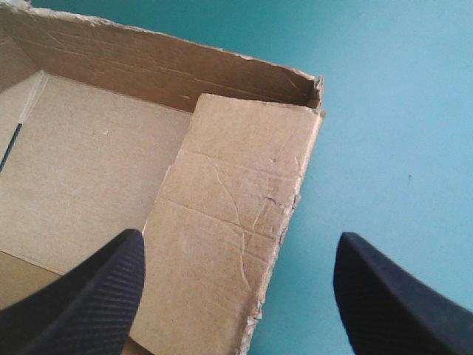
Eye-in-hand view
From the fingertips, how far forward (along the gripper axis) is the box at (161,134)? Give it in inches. 8.8 inches.
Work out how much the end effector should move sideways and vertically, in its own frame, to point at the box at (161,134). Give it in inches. Left by 2.8 inches, then down by 1.0 inches.
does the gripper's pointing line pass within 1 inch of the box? No.
